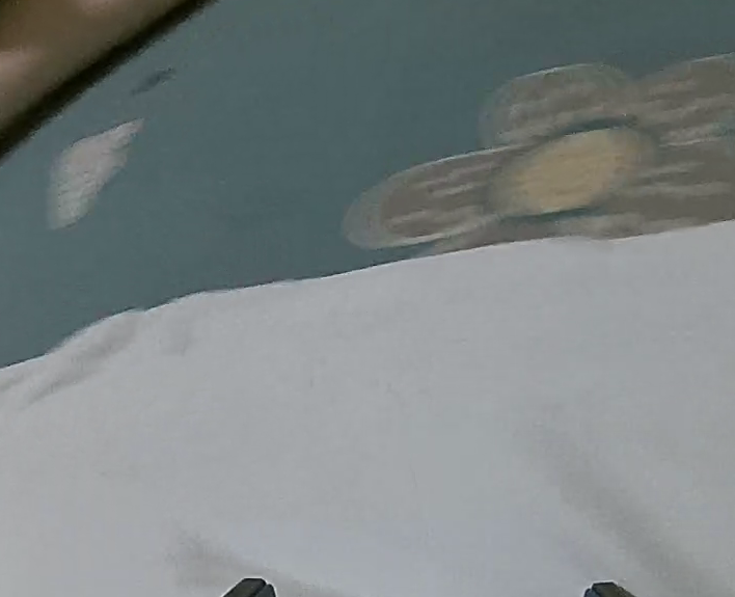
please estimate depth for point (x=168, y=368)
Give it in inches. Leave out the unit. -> 11.4
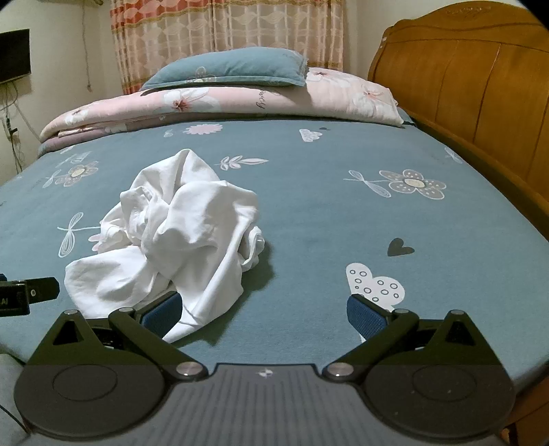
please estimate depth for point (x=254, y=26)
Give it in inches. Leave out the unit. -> 71.0
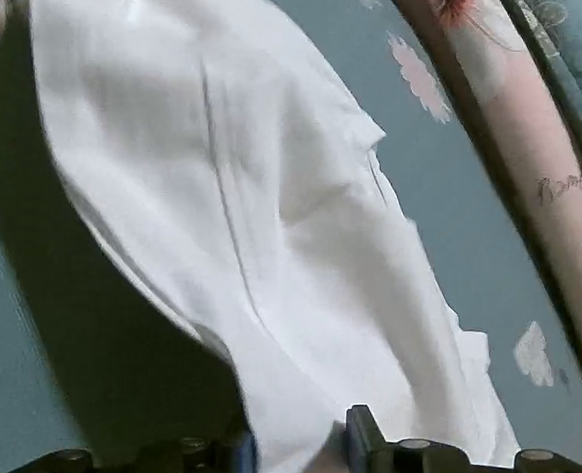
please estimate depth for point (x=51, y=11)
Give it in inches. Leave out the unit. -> 5.5
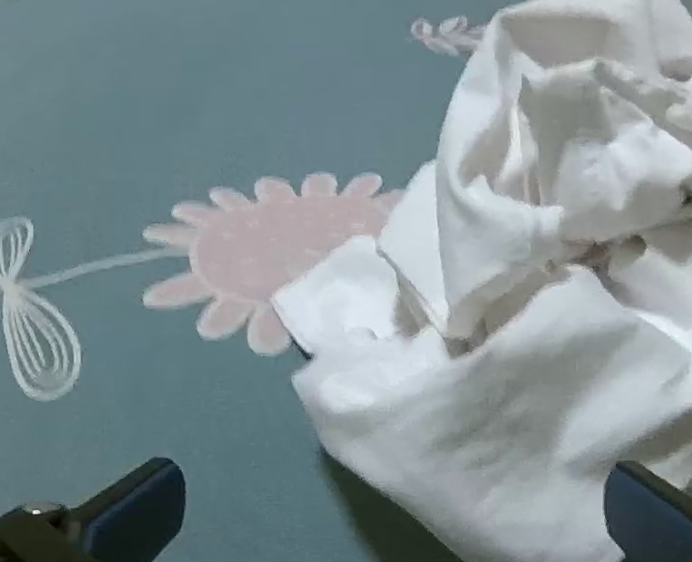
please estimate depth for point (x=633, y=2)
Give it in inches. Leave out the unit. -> 8.9
